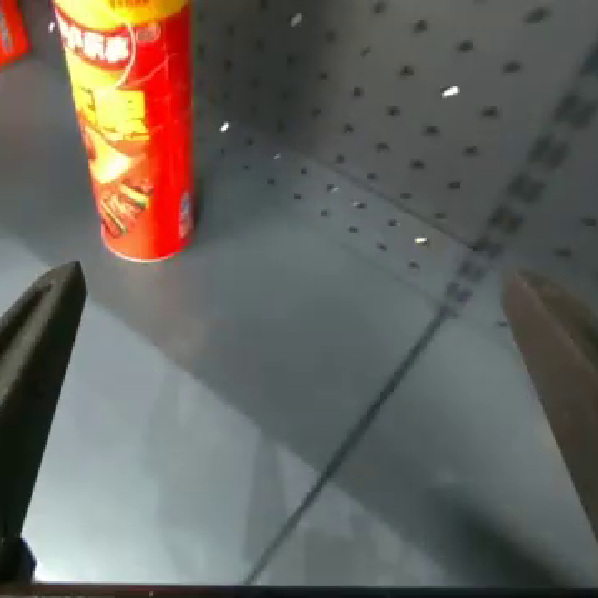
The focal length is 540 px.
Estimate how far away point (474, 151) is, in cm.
30.4
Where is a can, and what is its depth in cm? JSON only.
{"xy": [125, 35], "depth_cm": 24.8}
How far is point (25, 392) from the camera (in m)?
0.091
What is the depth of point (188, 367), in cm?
34.9
